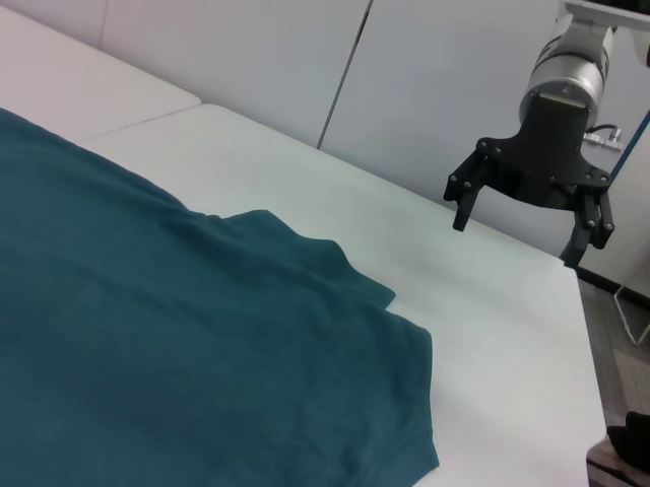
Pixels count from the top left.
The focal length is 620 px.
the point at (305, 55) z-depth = 85.3 cm
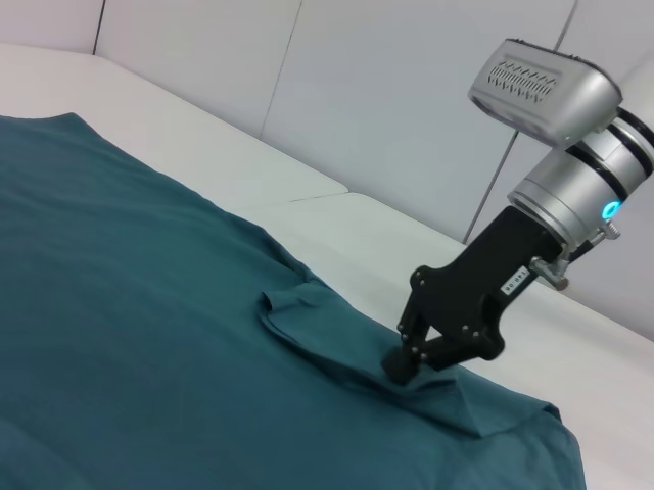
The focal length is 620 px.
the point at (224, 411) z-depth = 36.1 cm
